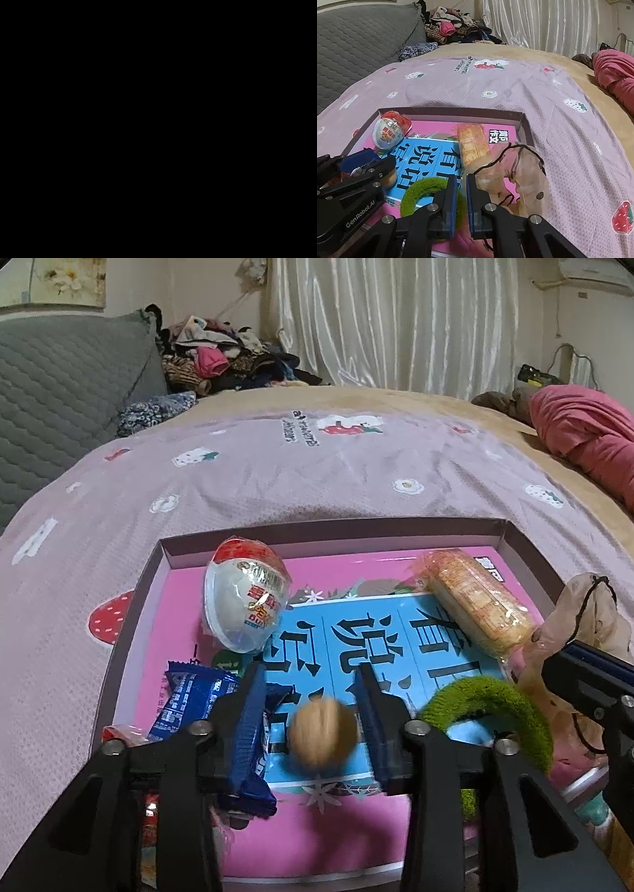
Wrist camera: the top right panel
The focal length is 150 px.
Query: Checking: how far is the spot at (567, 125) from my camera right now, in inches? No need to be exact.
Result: Depth: 10 in.
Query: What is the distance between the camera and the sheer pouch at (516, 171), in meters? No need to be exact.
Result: Roughly 0.13 m.
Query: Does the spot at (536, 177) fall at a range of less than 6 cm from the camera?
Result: No.
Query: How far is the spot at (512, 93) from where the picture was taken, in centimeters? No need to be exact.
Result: The depth is 34 cm.
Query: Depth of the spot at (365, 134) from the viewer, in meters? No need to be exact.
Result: I'd estimate 0.24 m.
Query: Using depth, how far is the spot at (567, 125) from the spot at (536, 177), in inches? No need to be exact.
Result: Just about 8 in.
